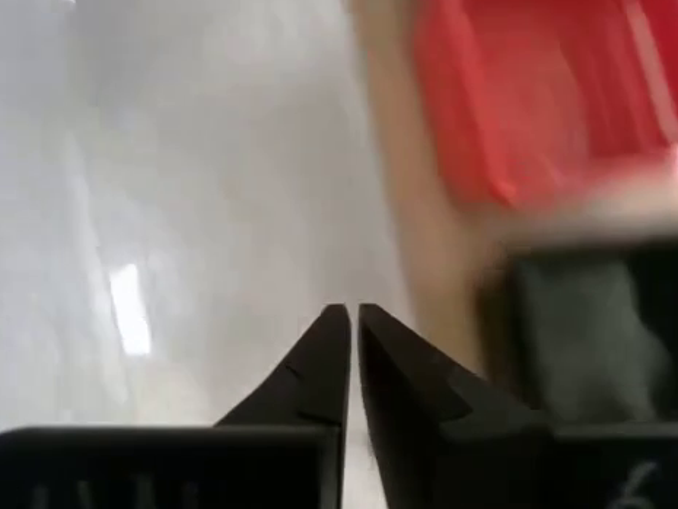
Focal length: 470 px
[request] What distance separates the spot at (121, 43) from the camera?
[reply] about 35.8 centimeters
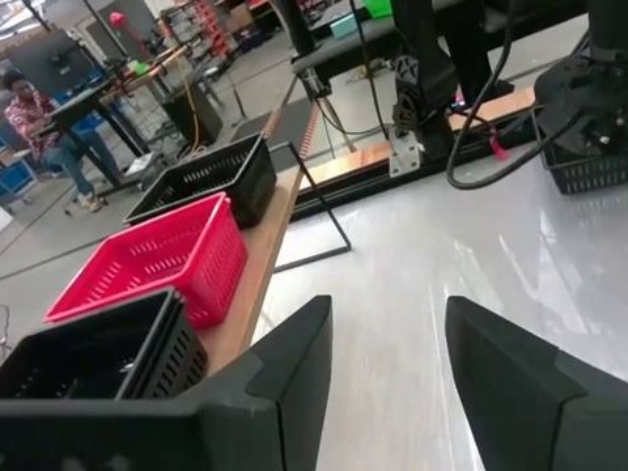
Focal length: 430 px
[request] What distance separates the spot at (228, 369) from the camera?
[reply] about 6.8 centimeters
